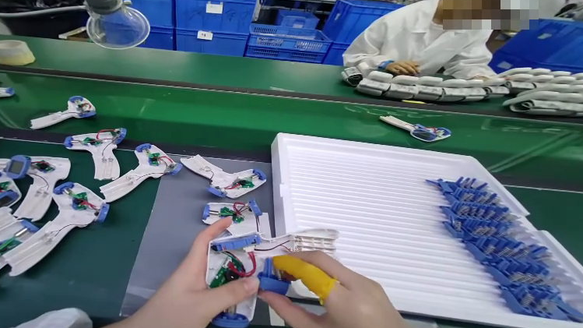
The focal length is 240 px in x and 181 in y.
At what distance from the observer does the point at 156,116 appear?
83.0 centimetres

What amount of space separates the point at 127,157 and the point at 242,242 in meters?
0.35

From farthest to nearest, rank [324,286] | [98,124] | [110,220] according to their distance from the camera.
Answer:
[98,124] → [110,220] → [324,286]

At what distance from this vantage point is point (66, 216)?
0.922 ft

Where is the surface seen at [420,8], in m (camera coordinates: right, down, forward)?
(0.490, -0.813, 1.074)

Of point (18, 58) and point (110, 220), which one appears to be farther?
point (18, 58)

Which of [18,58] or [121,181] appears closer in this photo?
[121,181]

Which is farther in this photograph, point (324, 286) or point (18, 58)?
point (18, 58)

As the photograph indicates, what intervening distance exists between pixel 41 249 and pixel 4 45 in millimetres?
832

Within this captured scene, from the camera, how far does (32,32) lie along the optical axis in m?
1.19

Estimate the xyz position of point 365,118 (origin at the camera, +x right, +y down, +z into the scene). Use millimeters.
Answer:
(370, -328, 1445)

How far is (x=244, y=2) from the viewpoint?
142.4 centimetres

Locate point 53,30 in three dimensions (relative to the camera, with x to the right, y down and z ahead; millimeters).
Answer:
(-1724, -1333, 1225)

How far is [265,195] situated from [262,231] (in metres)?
0.08

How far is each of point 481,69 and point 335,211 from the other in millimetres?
1155

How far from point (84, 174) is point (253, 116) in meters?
0.82

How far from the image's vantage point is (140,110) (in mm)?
809

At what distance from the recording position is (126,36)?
0.53 metres

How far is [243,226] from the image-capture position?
0.38 meters

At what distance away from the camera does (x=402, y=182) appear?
0.54 meters

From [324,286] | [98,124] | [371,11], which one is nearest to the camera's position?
[324,286]

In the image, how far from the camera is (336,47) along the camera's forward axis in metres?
1.90

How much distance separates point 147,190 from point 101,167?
0.331 feet
